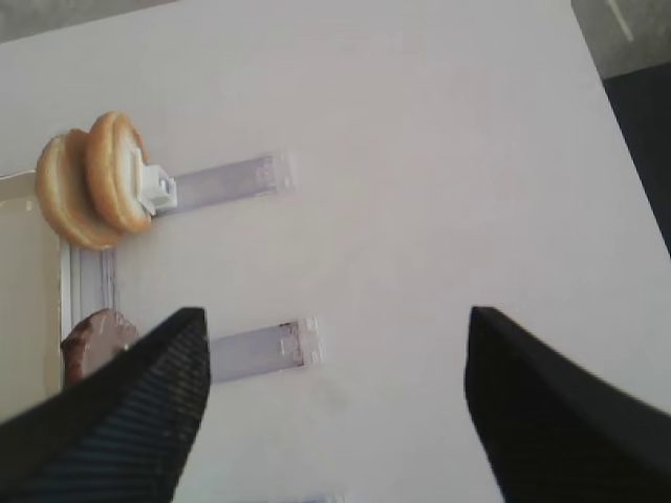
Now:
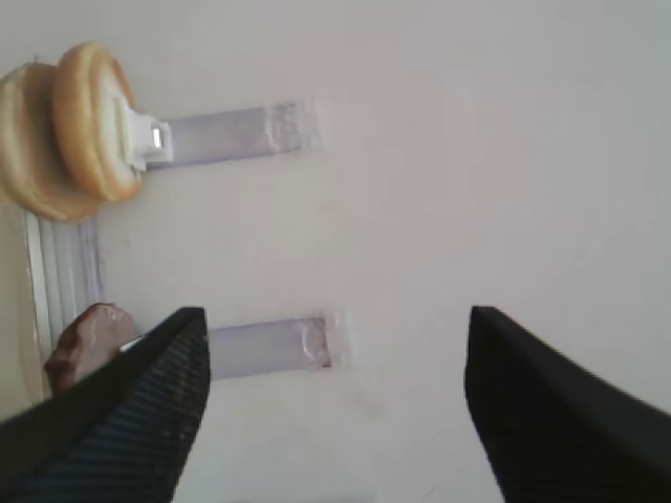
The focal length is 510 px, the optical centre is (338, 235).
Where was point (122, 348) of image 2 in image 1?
[125, 347]
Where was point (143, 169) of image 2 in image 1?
[152, 213]
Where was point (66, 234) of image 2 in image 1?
[91, 269]
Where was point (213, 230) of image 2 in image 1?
[207, 257]
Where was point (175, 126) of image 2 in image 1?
[180, 181]
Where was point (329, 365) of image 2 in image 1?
[303, 364]
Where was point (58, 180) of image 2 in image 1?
[85, 209]
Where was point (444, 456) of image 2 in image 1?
[411, 444]
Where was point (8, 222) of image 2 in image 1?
[47, 264]
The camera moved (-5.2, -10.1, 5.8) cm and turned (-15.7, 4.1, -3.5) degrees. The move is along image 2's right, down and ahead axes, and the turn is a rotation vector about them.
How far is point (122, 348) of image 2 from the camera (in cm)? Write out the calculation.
Match in image 1: (125, 347)
Lens distortion: small
Corrected for the turn = (125, 347) rotated by (15.7, -4.1, 3.5) degrees = (83, 192)
Shift in y = 192 − 348 = -156 px
Pixels from centre = 192 − 235 = -43 px
Depth = (focal length × move down − pixels from centre × move ahead) / shift = (510 × (-10.1) − (-43) × 5.8) / (-156) = (-5151 − (-249.4)) / (-156) = -4901.6 / (-156) = 31.4 cm
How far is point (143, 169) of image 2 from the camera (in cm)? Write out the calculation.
Match in image 1: (152, 213)
Lens distortion: small
Corrected for the turn = (152, 213) rotated by (15.7, -4.1, 3.5) degrees = (104, 51)
Shift in y = 51 − 169 = -118 px
Pixels from centre = 51 − 235 = -184 px
Depth = (focal length × move down − pixels from centre × move ahead) / shift = (510 × (-10.1) − (-184) × 5.8) / (-118) = (-5151 − (-1067.2)) / (-118) = -4083.8 / (-118) = 34.6 cm
